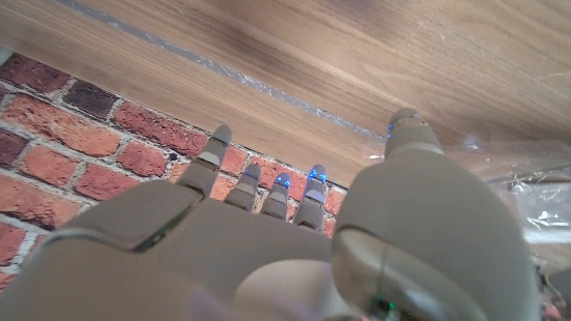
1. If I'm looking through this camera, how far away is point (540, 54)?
146mm.
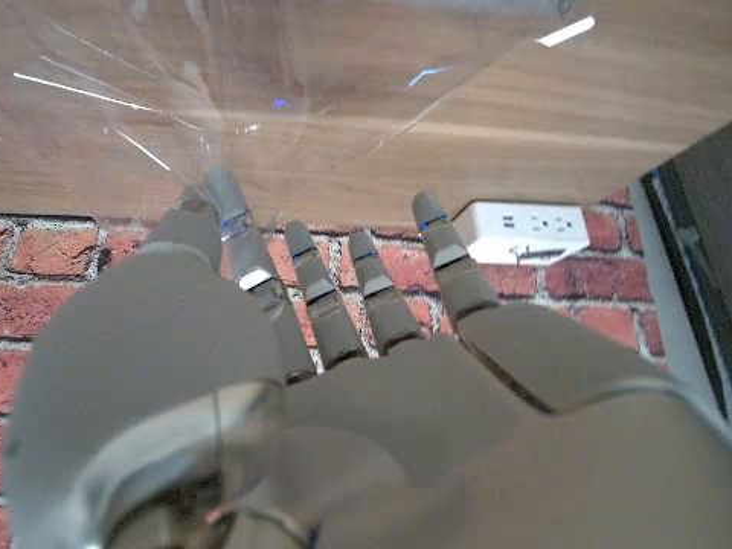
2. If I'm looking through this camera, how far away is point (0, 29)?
174mm.
